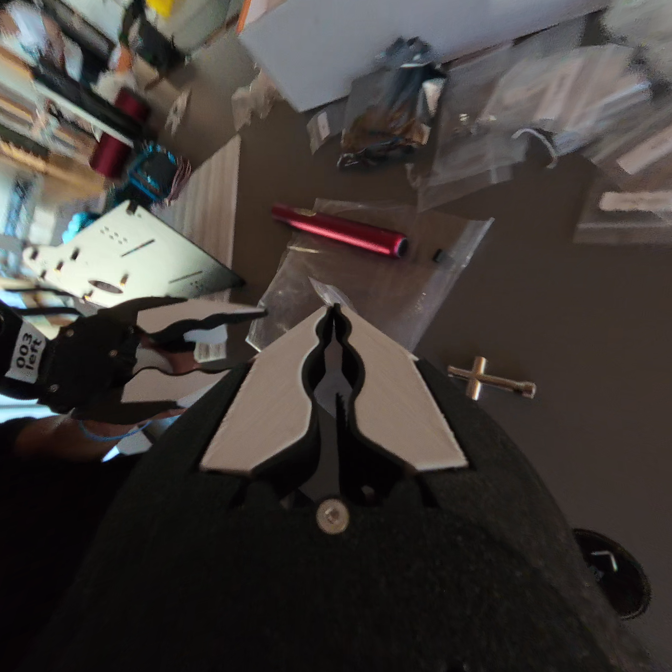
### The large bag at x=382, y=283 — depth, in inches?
About 8.8 inches

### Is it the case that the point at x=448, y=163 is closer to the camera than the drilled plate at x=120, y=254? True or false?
True

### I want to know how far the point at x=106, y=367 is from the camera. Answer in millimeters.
About 206 millimeters

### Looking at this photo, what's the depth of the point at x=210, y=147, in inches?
About 17.5 inches

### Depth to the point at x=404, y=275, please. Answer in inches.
About 8.4 inches

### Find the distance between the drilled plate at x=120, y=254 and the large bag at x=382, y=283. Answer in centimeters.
About 28.8 centimeters

